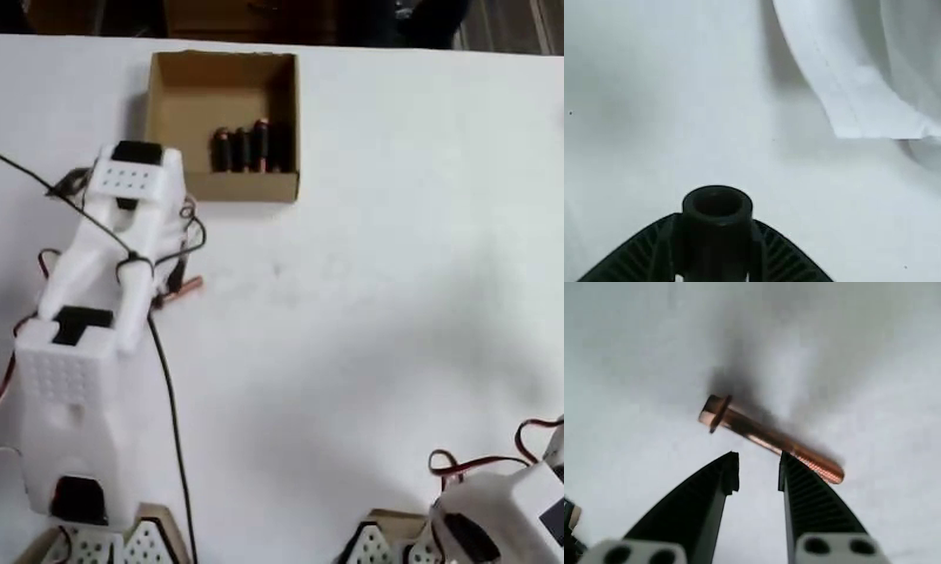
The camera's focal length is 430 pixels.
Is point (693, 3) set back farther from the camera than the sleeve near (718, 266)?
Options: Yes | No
Yes

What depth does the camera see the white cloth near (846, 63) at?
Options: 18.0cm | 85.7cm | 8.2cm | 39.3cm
18.0cm

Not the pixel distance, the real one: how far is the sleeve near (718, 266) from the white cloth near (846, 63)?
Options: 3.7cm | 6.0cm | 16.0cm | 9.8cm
9.8cm

